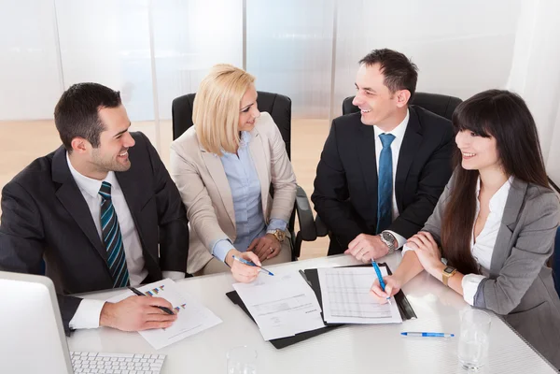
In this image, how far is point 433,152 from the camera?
2.47m

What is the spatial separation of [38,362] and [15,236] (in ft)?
3.00

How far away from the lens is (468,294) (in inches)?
65.6

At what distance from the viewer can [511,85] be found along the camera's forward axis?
462 cm

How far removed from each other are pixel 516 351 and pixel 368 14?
11.7ft

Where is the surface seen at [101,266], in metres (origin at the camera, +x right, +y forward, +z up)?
(-0.62, 1.91, -0.27)

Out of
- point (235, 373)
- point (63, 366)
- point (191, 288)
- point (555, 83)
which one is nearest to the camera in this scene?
point (63, 366)

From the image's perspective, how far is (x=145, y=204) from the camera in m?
2.07

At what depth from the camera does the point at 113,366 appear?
138cm

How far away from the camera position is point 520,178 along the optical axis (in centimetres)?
175

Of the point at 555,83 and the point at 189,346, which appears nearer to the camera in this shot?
the point at 189,346

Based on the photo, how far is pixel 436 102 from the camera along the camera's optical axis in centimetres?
273

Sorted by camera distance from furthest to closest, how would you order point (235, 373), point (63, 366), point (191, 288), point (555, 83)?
point (555, 83) > point (191, 288) > point (235, 373) > point (63, 366)

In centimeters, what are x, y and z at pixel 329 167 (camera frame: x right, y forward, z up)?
(23, 258, 9)

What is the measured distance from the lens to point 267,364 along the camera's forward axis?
141 cm

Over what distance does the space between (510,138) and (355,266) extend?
0.64m

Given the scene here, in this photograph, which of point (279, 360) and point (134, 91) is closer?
point (279, 360)

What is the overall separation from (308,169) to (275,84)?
0.79 m

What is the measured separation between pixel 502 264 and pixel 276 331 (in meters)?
0.79

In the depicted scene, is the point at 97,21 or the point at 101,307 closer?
the point at 101,307

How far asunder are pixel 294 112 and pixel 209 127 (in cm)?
264

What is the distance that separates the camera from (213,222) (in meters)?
2.27

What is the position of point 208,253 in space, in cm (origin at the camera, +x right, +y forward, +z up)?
(-31, 242, -29)
